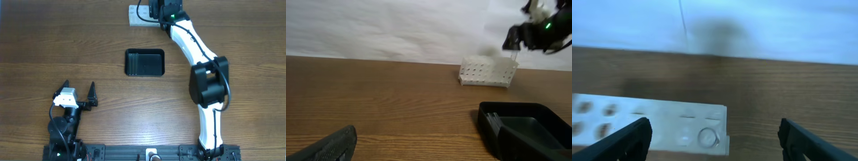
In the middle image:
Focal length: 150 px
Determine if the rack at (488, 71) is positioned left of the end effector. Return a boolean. False
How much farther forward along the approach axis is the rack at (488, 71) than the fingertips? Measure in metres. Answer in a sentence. The approach-axis offset between the TCP and the rack at (488, 71) is 0.385m.
